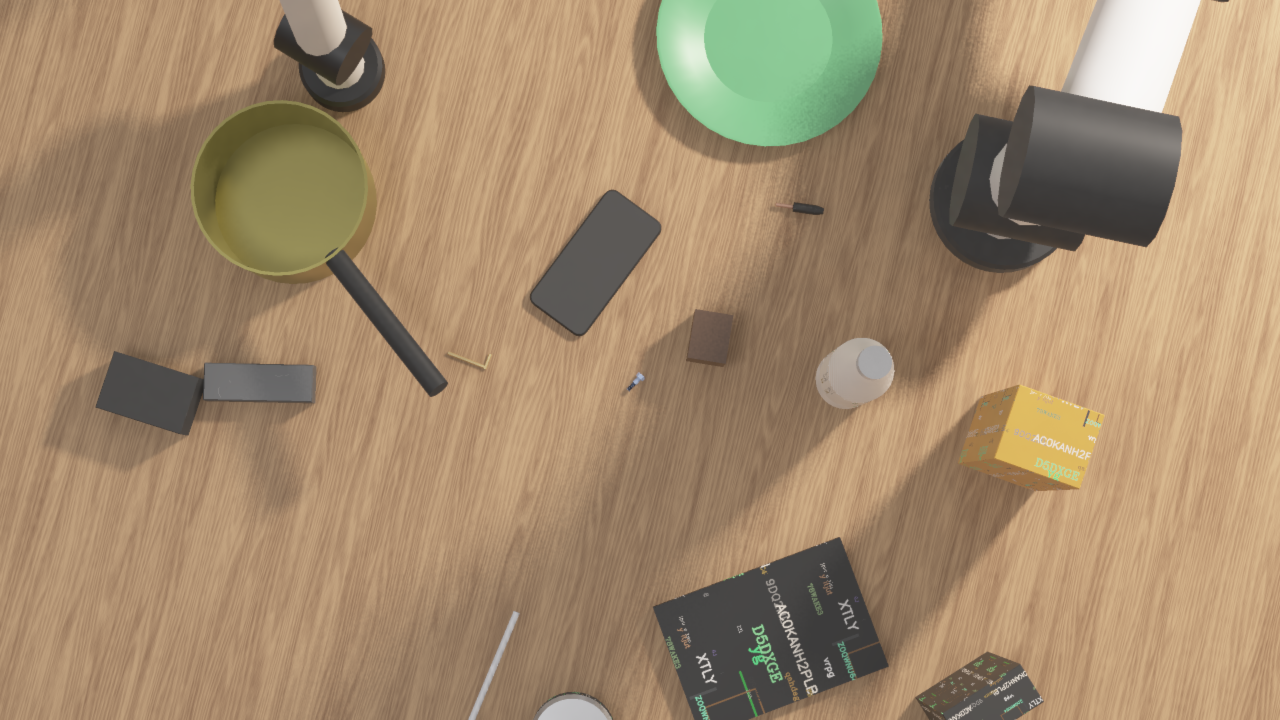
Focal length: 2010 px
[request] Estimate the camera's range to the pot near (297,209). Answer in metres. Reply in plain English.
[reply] The distance between the lens and the pot near (297,209) is 2.02 metres.
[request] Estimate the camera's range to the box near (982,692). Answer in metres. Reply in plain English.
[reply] The distance between the lens and the box near (982,692) is 1.83 metres.
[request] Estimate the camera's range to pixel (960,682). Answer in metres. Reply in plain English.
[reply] The distance between the lens and pixel (960,682) is 1.93 metres.
